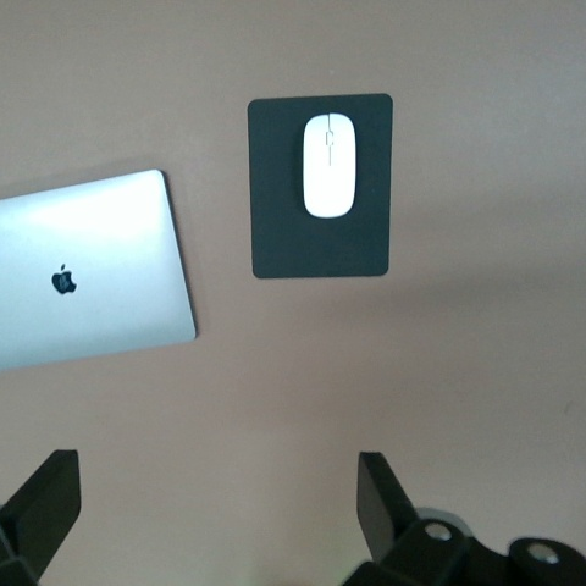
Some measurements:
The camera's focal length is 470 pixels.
Moving forward 0.49 metres along where it's aimed, does the hand stay short of the mouse? Answer: No
From what the wrist cam shows, up or down to be dead-on the mouse? Answer: Up
What left-right shift would put the TCP in line with the mouse? Answer: Right: 0.10 metres
